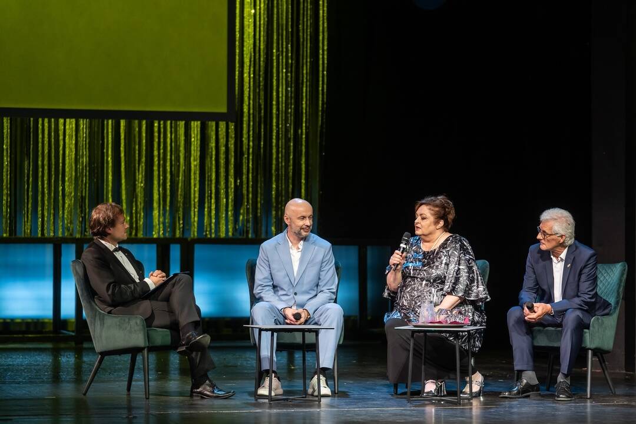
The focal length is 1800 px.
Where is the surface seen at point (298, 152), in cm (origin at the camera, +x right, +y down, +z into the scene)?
(-18, -57, 1731)

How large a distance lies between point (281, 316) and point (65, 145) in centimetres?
768

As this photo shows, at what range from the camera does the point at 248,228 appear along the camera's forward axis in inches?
680

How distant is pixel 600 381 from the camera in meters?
10.4

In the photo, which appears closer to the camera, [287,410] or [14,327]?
[287,410]

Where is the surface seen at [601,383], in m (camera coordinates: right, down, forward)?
(1.62, 0.98, 10.30)

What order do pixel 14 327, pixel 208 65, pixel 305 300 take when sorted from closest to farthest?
pixel 305 300, pixel 208 65, pixel 14 327

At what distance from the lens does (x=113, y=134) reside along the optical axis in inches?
663

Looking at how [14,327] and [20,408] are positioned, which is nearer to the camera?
[20,408]

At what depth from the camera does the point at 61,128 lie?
54.7ft

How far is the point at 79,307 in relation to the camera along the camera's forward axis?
15.7m

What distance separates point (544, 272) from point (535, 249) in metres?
0.20

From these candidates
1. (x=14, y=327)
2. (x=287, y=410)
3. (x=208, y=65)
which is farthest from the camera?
(x=14, y=327)

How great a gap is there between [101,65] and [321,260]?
2330mm

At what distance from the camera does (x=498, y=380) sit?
1066 centimetres

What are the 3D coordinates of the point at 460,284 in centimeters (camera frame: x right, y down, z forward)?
(72, 37, 910)

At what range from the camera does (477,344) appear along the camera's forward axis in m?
9.20

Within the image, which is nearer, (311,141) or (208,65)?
(208,65)

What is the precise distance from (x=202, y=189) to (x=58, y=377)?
641cm

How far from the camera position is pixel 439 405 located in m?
8.52

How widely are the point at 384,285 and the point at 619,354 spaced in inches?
233

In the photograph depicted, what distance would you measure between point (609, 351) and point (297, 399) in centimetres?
182

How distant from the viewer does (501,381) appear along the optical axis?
10.5 metres
